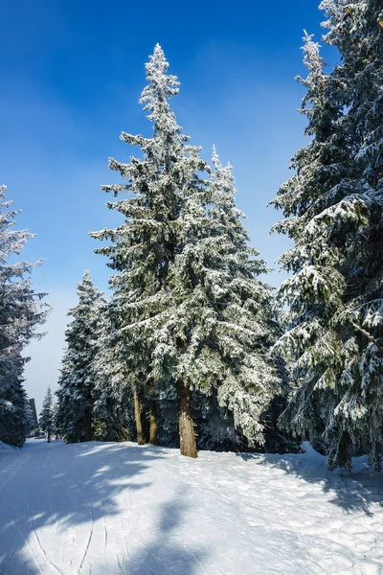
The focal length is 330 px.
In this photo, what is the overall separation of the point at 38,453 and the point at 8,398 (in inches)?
641

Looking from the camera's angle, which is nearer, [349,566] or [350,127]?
[349,566]

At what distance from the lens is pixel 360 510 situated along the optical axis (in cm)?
715

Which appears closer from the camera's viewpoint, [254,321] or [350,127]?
[350,127]

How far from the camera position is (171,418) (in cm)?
1838

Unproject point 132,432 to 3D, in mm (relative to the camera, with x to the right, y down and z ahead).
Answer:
(-5118, 12608, 28656)

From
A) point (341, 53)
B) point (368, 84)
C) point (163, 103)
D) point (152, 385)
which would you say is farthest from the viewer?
point (152, 385)

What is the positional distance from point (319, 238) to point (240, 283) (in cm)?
761

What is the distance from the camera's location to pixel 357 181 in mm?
8188

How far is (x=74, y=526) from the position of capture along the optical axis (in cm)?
566

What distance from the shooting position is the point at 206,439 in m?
20.4

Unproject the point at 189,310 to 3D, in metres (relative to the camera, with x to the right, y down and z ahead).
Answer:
(-0.08, 0.79, 11.55)

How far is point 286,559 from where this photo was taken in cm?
501

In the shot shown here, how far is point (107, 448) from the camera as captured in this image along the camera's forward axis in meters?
13.7

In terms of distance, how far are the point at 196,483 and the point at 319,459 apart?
5783 millimetres

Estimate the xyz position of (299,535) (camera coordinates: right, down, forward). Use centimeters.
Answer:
(197, 453, 604)

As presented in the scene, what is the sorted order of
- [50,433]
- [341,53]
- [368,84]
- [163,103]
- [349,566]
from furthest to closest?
[50,433]
[163,103]
[341,53]
[368,84]
[349,566]

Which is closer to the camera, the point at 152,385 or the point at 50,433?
the point at 152,385

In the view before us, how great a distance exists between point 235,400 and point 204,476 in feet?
8.73

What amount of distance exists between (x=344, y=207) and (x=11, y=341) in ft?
61.9

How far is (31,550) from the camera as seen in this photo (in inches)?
196

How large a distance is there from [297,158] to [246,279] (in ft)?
23.0

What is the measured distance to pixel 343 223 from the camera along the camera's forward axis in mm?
6938
